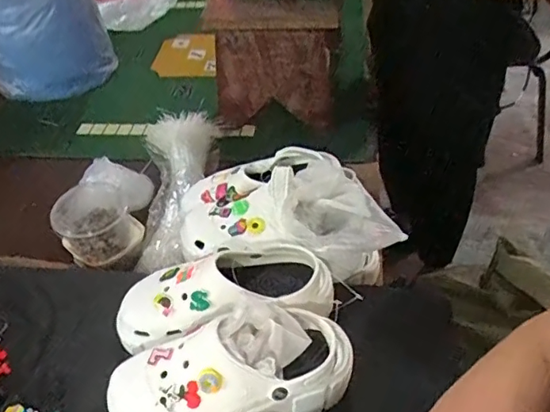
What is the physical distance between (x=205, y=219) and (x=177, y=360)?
0.240 meters

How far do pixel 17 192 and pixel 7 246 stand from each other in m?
0.124

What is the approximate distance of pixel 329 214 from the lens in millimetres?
737

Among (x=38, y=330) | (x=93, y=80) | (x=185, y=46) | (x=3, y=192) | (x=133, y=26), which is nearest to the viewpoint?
(x=38, y=330)

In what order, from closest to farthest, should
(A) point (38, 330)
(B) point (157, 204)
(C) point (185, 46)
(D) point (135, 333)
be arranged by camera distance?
(D) point (135, 333), (A) point (38, 330), (B) point (157, 204), (C) point (185, 46)

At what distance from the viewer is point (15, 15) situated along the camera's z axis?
47.91 inches

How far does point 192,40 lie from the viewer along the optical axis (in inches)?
61.52

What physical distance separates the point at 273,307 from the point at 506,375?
259mm

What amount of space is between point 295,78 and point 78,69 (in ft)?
1.919

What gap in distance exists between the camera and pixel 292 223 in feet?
2.318

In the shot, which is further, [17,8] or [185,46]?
[185,46]

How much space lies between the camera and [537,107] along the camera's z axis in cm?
236.4

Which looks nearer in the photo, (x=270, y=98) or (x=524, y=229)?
(x=270, y=98)

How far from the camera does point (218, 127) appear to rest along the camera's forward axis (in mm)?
1225

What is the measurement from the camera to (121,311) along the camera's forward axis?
2.044 feet

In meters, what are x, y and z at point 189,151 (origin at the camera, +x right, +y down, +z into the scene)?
(-0.177, -0.113, 1.109)

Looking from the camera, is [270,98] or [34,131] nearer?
[270,98]

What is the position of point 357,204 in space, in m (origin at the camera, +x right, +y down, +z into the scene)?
(0.108, -0.002, 0.703)

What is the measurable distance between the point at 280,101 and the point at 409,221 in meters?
0.949

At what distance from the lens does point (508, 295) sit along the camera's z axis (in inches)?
40.68

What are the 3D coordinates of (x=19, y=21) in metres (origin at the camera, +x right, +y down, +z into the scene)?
(-0.587, -0.423, 1.228)

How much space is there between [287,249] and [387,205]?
125.9cm

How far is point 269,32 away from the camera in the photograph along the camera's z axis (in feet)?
3.502
